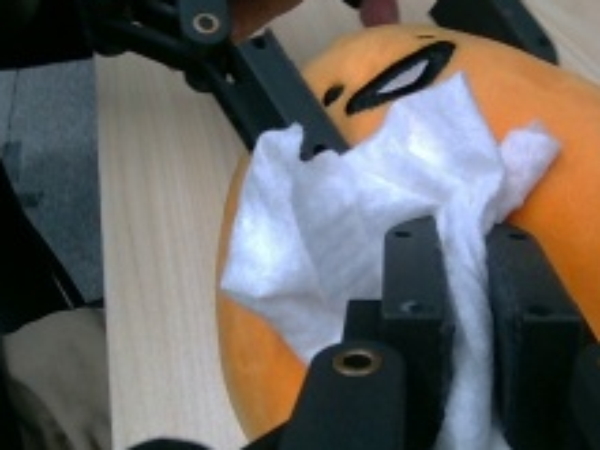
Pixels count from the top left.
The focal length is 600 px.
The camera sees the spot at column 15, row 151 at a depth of 59.2 inches.
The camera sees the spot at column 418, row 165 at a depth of 4.1 inches.
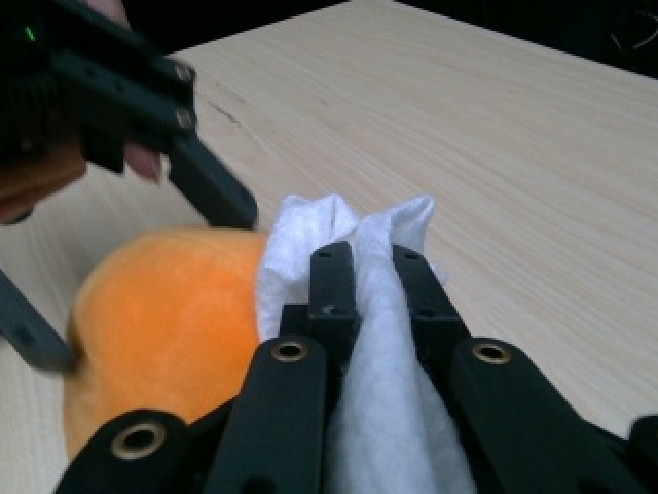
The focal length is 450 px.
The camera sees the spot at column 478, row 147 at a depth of 13.9 inches.
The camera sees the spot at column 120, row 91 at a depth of 5.9 inches.
